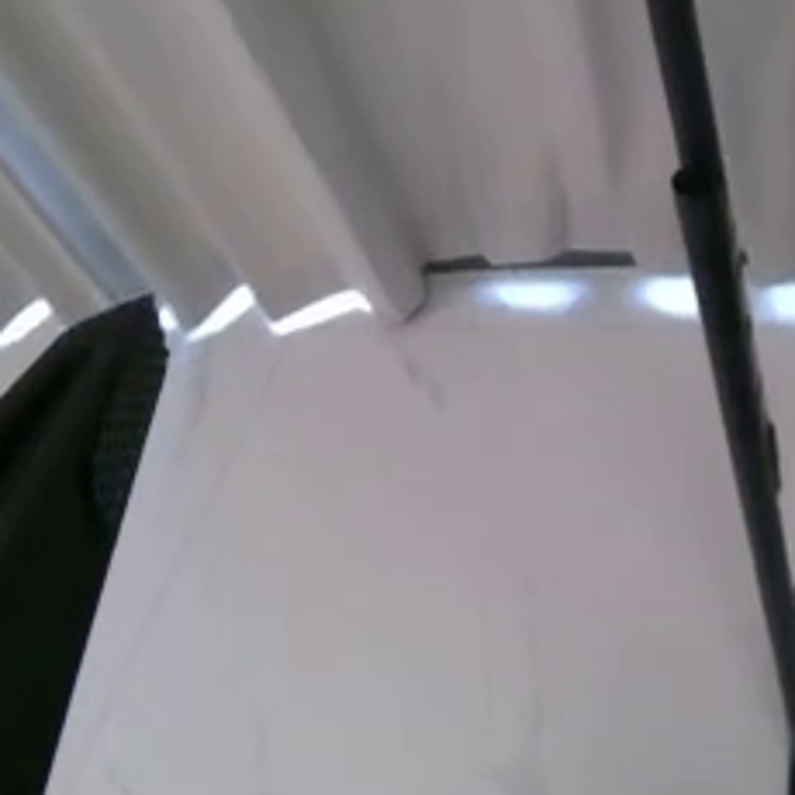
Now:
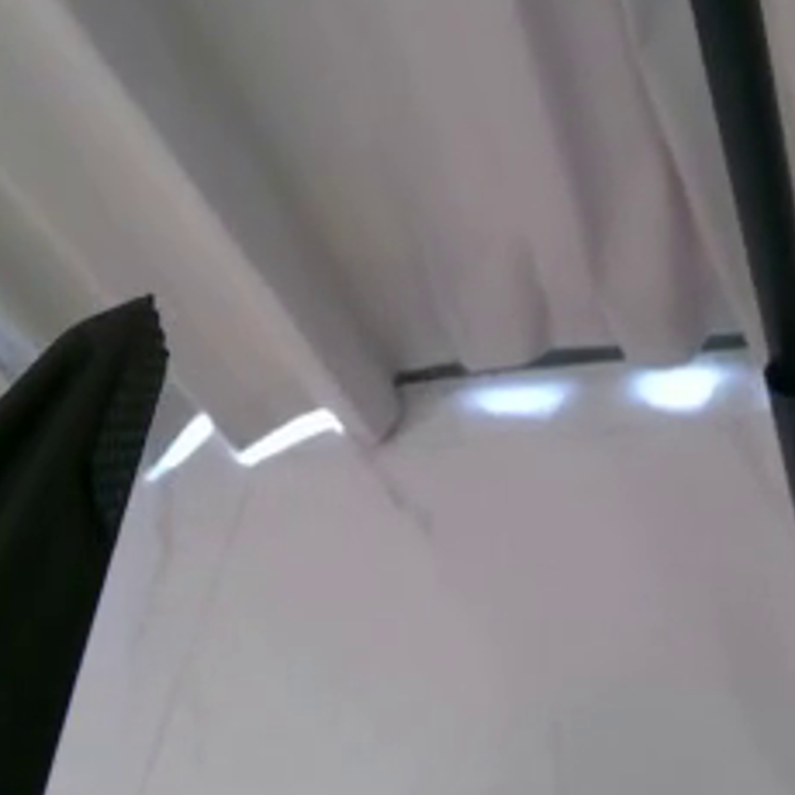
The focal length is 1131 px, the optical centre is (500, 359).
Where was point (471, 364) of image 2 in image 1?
[494, 259]
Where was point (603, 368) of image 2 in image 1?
[614, 272]
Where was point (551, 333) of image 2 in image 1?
[569, 236]
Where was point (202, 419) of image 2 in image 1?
[243, 290]
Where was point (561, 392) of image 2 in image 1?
[574, 290]
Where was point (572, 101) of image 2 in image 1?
[605, 15]
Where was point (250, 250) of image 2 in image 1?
[300, 129]
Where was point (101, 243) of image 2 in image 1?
[167, 109]
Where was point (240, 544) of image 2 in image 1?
[268, 404]
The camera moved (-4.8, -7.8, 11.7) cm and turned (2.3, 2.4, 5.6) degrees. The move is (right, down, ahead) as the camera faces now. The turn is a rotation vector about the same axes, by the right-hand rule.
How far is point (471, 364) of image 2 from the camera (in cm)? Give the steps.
Match in image 1: (494, 259)
Lens distortion: small
Corrected for the turn = (494, 259) rotated by (-2.3, -2.4, -5.6) degrees = (439, 308)
Disparity in y = 308 - 364 = -56 px
Pixels from centre = 308 - 359 = -51 px
Depth = (focal length · move down - pixels from centre · move ahead) / disparity = (1131 · (-7.8) - (-51) · 11.7) / (-56) = (-8821.8 - (-596.7)) / (-56) = -8225.1 / (-56) = 146.9 cm
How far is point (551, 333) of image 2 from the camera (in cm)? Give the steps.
Match in image 1: (569, 236)
Lens distortion: small
Corrected for the turn = (569, 236) rotated by (-2.3, -2.4, -5.6) degrees = (511, 278)
Disparity in y = 278 - 333 = -55 px
Pixels from centre = 278 - 359 = -81 px
Depth = (focal length · move down - pixels from centre · move ahead) / disparity = (1131 · (-7.8) - (-81) · 11.7) / (-55) = (-8821.8 - (-947.7)) / (-55) = -7874.1 / (-55) = 143.2 cm
